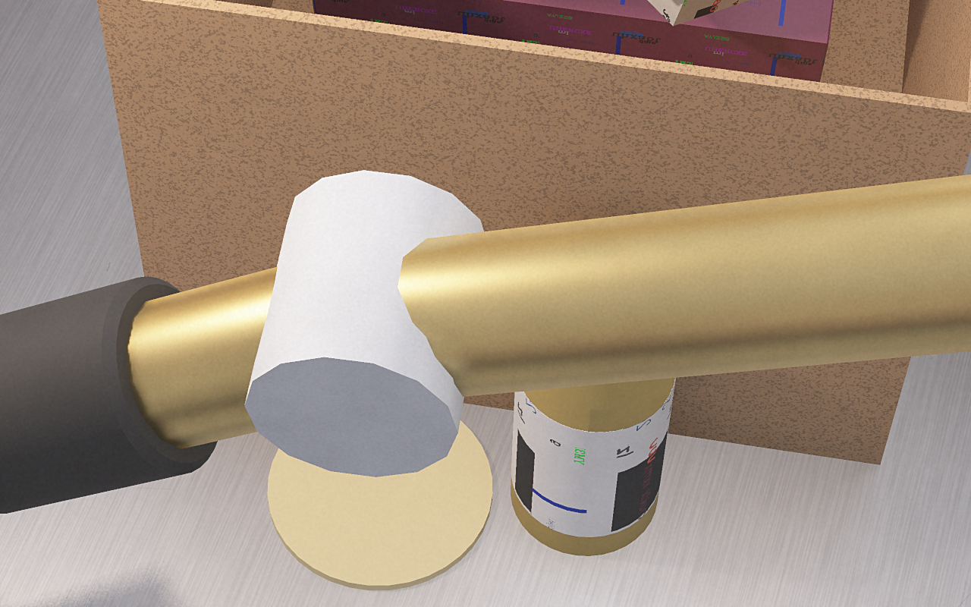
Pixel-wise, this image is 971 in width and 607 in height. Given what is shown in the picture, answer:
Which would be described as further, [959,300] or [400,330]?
[400,330]

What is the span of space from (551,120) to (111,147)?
11.70 inches

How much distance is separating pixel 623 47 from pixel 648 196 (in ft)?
0.686

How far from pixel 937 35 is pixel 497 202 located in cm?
20.0

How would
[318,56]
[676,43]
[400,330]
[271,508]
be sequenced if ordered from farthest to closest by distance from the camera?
[676,43] > [271,508] > [318,56] > [400,330]

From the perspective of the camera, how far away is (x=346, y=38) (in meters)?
0.806

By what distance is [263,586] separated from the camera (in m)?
0.926

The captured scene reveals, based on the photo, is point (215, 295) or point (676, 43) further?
point (676, 43)

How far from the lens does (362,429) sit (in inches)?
26.31

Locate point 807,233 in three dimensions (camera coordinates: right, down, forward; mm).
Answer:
(83, -18, 615)

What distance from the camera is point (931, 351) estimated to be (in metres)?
0.617

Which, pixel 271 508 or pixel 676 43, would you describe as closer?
pixel 271 508

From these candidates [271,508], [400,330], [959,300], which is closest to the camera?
[959,300]

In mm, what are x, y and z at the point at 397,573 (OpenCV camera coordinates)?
(-34, 105, 926)

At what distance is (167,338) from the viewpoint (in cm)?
69.0

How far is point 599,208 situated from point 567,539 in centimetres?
14.5

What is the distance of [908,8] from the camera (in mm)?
1104

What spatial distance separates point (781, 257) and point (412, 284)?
0.105m

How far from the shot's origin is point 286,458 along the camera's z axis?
95.5 cm

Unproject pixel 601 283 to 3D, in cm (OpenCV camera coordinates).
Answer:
(3.1, -0.5, 63.3)

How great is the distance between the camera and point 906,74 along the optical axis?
3.475 feet

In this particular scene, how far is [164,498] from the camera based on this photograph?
3.111ft

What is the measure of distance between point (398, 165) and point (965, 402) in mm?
276
